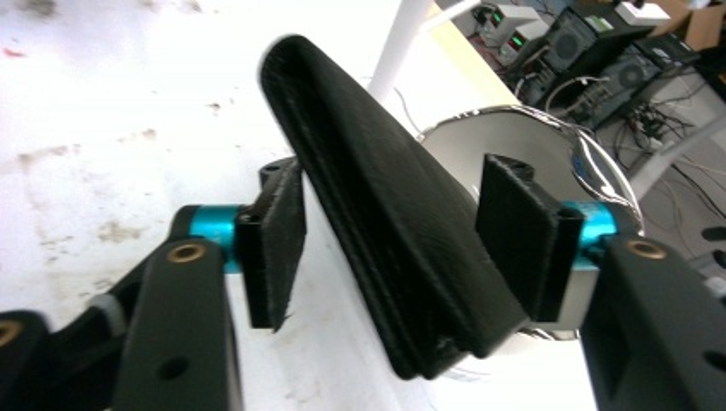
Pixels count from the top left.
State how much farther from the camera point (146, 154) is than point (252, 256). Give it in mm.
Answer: 163 millimeters
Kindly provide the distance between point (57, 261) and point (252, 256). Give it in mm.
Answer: 185 millimeters
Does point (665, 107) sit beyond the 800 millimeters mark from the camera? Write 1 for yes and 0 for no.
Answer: 1
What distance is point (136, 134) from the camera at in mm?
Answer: 252 millimeters
